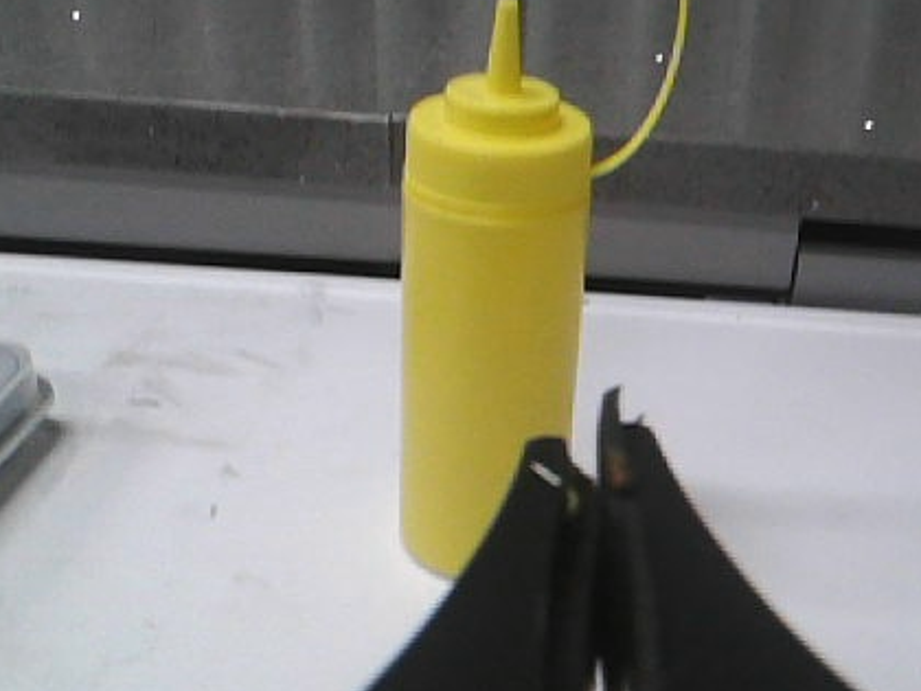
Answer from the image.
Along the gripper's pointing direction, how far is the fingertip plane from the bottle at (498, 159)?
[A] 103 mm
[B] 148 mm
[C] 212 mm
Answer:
[C] 212 mm
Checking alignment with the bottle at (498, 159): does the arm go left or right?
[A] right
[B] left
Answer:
[B] left
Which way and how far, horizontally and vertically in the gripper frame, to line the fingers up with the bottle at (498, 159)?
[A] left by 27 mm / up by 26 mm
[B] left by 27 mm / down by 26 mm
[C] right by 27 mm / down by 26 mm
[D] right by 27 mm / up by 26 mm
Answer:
[B] left by 27 mm / down by 26 mm
